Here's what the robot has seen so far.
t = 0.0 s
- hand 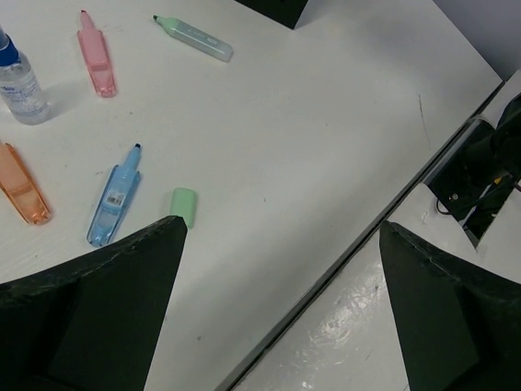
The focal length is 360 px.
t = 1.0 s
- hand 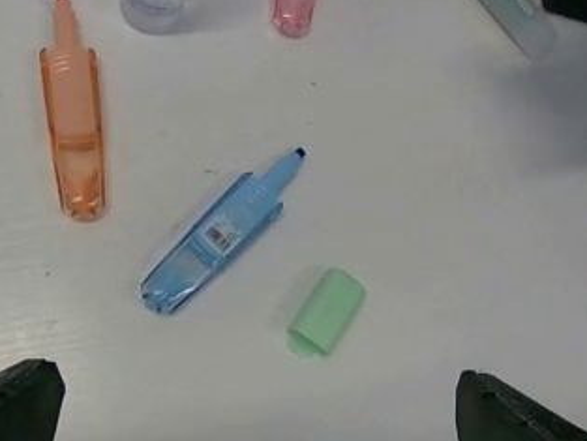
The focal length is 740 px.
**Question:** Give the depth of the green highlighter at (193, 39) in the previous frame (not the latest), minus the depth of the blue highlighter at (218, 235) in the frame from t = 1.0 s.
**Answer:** 100 mm

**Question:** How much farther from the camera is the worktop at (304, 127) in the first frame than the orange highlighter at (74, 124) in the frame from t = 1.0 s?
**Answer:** 138 mm

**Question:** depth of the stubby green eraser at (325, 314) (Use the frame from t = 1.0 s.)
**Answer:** 362 mm

